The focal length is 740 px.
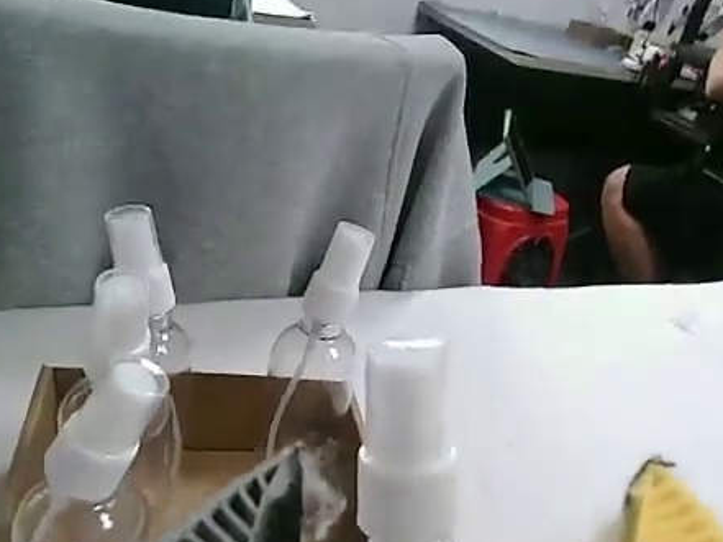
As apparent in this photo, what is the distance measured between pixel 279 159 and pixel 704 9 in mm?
1958

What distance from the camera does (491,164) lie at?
1.849 meters

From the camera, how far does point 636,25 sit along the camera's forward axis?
2.314 metres

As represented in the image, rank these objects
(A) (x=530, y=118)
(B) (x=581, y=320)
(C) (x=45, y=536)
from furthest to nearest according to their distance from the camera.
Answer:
(A) (x=530, y=118)
(B) (x=581, y=320)
(C) (x=45, y=536)

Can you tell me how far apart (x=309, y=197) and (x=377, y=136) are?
62mm

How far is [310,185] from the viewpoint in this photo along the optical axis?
50.6 cm

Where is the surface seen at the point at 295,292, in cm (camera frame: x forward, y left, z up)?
(55.1, 4.9, -1.6)

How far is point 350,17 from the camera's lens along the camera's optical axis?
7.350 ft

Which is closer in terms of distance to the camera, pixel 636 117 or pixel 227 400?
pixel 227 400

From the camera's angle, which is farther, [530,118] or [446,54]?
[530,118]

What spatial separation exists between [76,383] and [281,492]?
0.268 meters

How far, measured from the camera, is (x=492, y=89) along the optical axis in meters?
2.141

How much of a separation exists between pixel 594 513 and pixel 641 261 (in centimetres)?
165.7

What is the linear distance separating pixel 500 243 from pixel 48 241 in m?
1.415

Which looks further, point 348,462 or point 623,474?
point 623,474

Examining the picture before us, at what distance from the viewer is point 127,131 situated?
43.0cm

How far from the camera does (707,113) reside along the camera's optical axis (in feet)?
6.455

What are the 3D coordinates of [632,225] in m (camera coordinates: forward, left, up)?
(1.955, -0.707, 0.119)

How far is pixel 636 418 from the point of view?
506 mm

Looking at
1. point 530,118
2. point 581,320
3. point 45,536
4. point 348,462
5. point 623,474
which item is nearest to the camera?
point 45,536

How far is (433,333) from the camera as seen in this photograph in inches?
21.63

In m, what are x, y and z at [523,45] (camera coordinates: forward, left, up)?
(2.072, -0.442, 0.614)

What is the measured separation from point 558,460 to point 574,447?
2.1 cm
